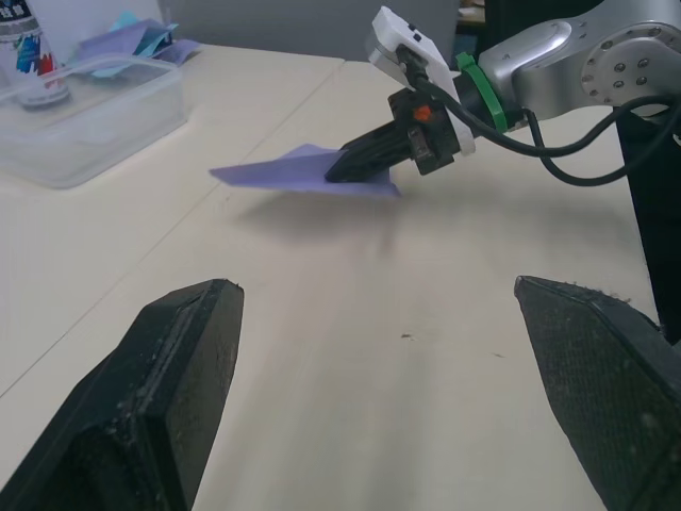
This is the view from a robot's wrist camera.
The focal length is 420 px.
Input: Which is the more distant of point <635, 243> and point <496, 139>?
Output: Point <635, 243>
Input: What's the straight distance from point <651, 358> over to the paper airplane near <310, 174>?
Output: 28.0 cm
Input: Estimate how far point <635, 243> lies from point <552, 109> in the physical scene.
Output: 13.1 cm
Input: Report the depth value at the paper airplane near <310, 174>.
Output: 32.1 cm
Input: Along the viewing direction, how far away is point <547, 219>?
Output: 35.1 cm
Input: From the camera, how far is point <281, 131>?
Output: 49.7 cm
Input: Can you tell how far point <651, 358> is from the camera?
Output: 6.1 cm
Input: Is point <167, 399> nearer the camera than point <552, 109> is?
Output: Yes
